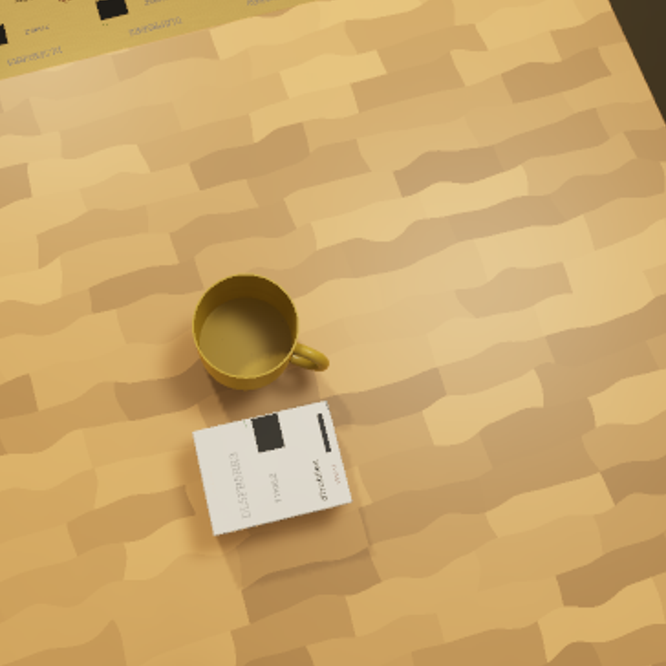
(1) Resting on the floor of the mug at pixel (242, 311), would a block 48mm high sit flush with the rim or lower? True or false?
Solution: true
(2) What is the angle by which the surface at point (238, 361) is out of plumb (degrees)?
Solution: 90
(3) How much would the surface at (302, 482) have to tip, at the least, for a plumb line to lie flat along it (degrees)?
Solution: 90
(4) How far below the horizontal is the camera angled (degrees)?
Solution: 77
